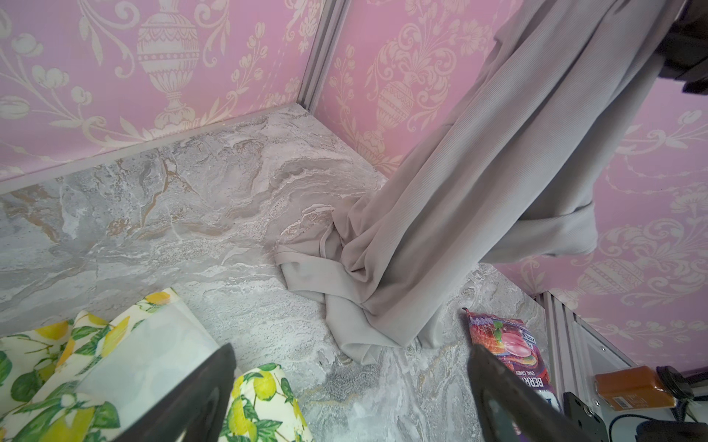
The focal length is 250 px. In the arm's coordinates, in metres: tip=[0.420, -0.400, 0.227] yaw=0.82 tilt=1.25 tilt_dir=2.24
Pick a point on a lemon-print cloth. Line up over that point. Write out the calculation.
Lemon-print cloth: pixel (264, 416)
Going straight down, the gripper lands at: (272, 414)
Error right in the image ≈ -0.005 m
Error up in the image ≈ -0.001 m
Image right, in the arm's axes = (cos(yaw), sin(yaw)) = (cos(0.82), sin(0.82)) = (0.682, 0.731)
Image up, in the arm's axes = (-sin(yaw), cos(yaw)) = (-0.731, 0.682)
Move = error right × image right + error up × image up = -0.005 × (0.682, 0.731) + (-0.001) × (-0.731, 0.682) = (-0.003, -0.004) m
Target = tip + move = (0.420, -0.400) + (-0.003, -0.004) = (0.417, -0.404) m
Distance to move = √((-0.003)² + (-0.004)²) = 0.005 m
Already lined up (within 0.02 m)? 0.005 < 0.02, so yes
